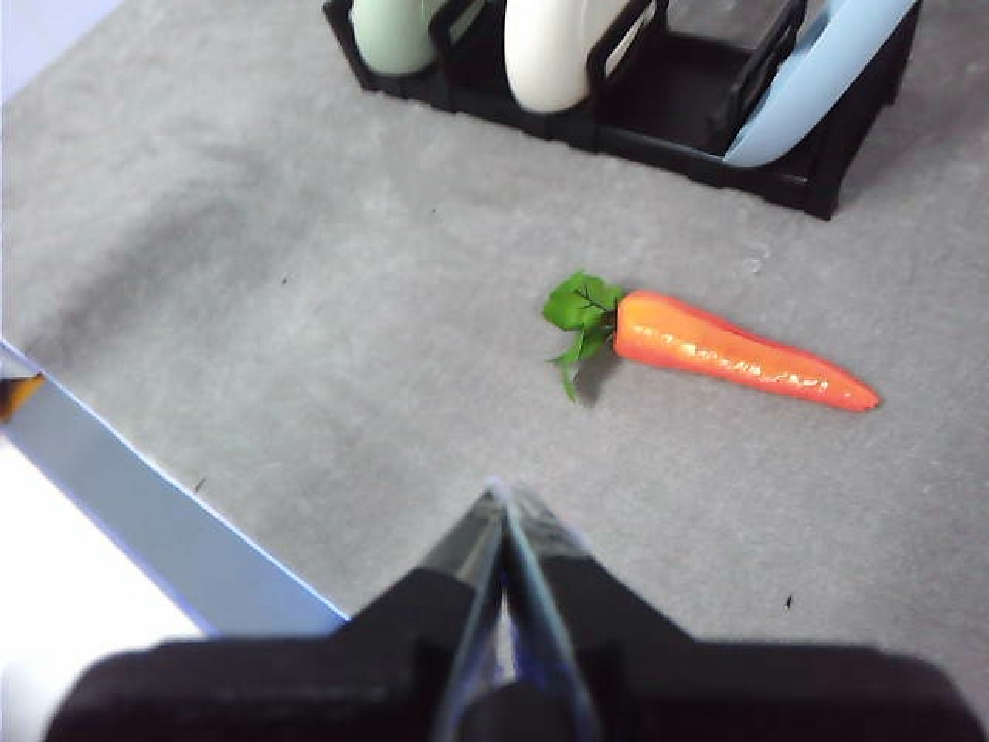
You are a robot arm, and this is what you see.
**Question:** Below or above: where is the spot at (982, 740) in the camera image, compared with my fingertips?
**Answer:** In the camera image, the spot at (982, 740) is below the fingertips.

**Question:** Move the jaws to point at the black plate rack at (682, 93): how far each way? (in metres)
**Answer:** Move 0.127 metres right and 0.075 metres up to align with the black plate rack at (682, 93).

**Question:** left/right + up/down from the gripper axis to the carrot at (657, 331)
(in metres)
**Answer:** The sideways and vertical offset from the gripper's axis to the carrot at (657, 331) is 0.084 metres right and 0.047 metres down.

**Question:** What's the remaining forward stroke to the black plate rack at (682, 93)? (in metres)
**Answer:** About 0.424 metres along the axis.

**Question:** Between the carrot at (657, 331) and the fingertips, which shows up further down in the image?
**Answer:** In the image, the fingertips appear further down.

